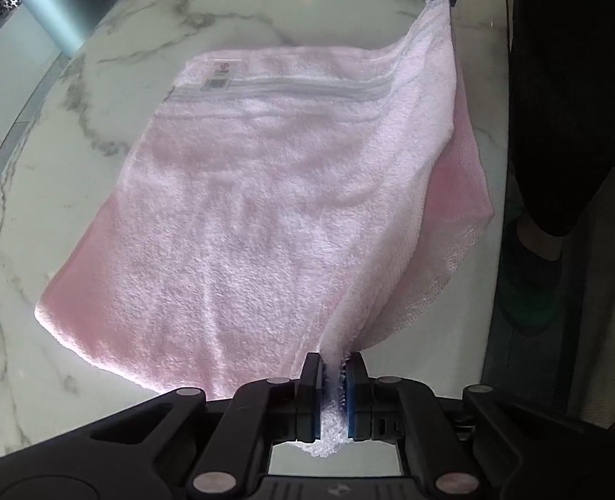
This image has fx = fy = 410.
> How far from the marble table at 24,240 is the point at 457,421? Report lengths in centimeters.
41.8 centimeters.
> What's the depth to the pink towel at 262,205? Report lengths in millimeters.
281 millimeters.
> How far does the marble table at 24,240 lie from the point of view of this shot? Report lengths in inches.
13.6 inches.
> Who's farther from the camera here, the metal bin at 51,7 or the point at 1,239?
The metal bin at 51,7.
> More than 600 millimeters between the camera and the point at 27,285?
No.
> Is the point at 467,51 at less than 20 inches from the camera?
Yes.
